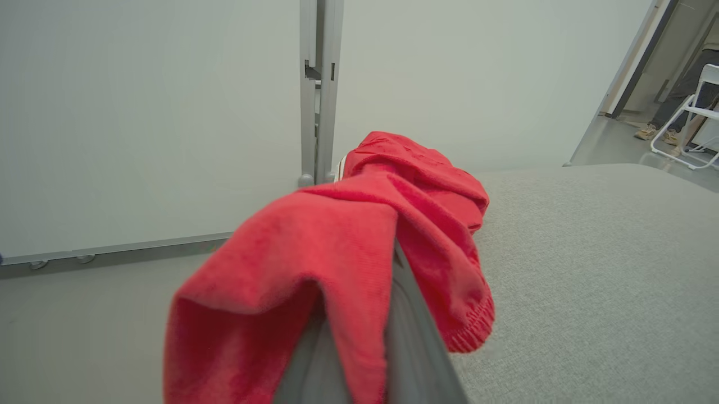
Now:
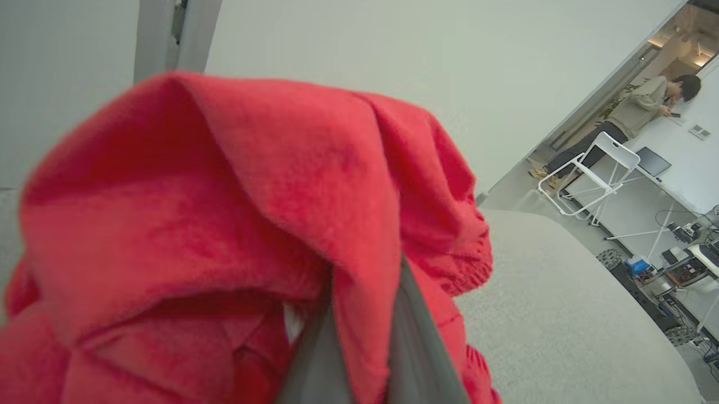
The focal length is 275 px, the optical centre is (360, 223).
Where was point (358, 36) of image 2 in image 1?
[405, 87]
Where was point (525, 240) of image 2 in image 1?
[578, 182]
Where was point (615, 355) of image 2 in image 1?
[669, 241]
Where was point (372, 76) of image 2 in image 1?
[422, 107]
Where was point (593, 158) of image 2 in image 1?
[710, 98]
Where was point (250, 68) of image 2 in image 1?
[347, 131]
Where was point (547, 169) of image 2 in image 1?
[655, 126]
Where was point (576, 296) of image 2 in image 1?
[629, 209]
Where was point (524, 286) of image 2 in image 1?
[566, 206]
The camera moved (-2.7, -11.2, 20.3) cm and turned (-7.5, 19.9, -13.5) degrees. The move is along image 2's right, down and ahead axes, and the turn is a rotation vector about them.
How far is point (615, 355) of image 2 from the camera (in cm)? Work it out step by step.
In image 1: (669, 241)
Lens distortion: too large to triangulate
Depth by eye ~ 33.4 cm
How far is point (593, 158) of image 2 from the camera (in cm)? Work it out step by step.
In image 1: (710, 98)
Lens distortion: too large to triangulate
Depth by eye ~ 247.7 cm
